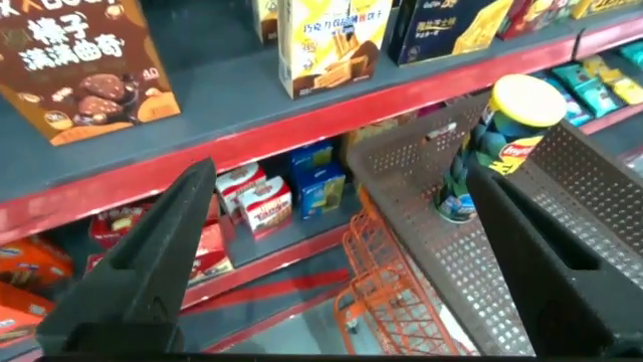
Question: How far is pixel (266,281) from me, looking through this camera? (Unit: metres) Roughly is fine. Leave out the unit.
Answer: 1.06

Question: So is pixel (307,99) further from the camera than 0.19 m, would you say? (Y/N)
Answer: Y

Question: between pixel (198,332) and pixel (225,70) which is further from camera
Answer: pixel (198,332)

